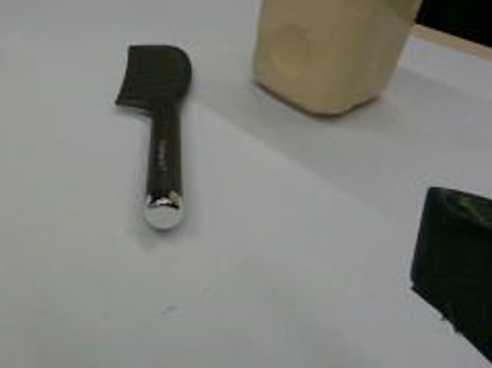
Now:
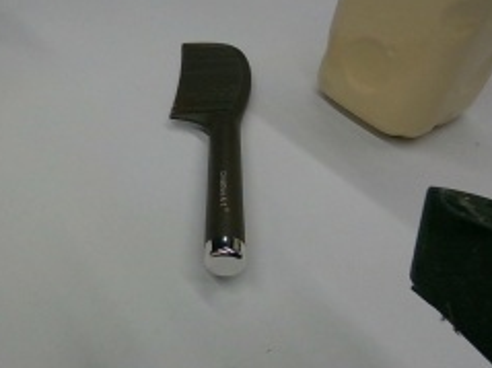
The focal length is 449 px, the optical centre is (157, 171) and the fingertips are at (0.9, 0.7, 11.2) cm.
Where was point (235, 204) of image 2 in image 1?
[173, 166]
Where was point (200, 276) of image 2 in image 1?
[142, 231]
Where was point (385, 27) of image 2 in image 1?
[302, 13]
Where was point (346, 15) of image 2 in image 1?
[269, 6]
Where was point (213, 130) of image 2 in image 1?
[156, 112]
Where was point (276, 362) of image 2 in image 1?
[213, 299]
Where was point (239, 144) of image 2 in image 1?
[179, 123]
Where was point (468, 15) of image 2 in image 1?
out of view
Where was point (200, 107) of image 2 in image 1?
[144, 94]
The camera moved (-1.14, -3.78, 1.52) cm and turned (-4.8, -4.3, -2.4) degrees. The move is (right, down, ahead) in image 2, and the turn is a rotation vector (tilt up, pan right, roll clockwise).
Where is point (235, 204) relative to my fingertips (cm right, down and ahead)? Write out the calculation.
Match in image 1: (173, 166)
Lens distortion: small
With the camera's turn undone = (173, 166) rotated by (4.8, 4.3, 2.4) degrees = (208, 130)
Disparity in y = 130 - 204 = -74 px
Pixels from centre = 130 - 171 = -41 px
Depth = (focal length * move down - pixels from centre * move ahead) / disparity = (449 * (-3.78) - (-41) * 1.52) / (-74) = (-1697.22 - (-62.32)) / (-74) = -1634.9 / (-74) = 22.1 cm
Right of the camera = (x - centre x) * depth / focal length = (235 - 157) * 22.1 / 449 = 3.8 cm
Down from the camera = (y - centre y) * depth / focal length = (204 - 171) * 22.1 / 449 = 1.6 cm
From the fingertips = (right, down, depth) - fingertips = (3.8, 1.6, 22.1) - (0.9, 0.7, 11.2) = (2.9, 0.9, 10.9) cm
Would closing now pinch that exact spot? no
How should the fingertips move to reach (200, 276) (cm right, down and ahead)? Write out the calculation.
Match in image 1: (142, 231)
Lens distortion: small
With the camera's turn undone = (142, 231) rotated by (4.8, 4.3, 2.4) degrees = (174, 193)
Disparity in y = 193 - 276 = -83 px
Pixels from centre = 193 - 171 = 22 px
Depth = (focal length * move down - pixels from centre * move ahead) / disparity = (449 * (-3.78) - 22 * 1.52) / (-83) = (-1697.22 - 33.44) / (-83) = -1730.66 / (-83) = 20.9 cm
Right of the camera = (x - centre x) * depth / focal length = (200 - 157) * 20.9 / 449 = 2.0 cm
Down from the camera = (y - centre y) * depth / focal length = (276 - 171) * 20.9 / 449 = 4.9 cm
From the fingertips = (right, down, depth) - fingertips = (2.0, 4.9, 20.9) - (0.9, 0.7, 11.2) = (1.1, 4.2, 9.7) cm
Would closing now pinch that exact spot? no
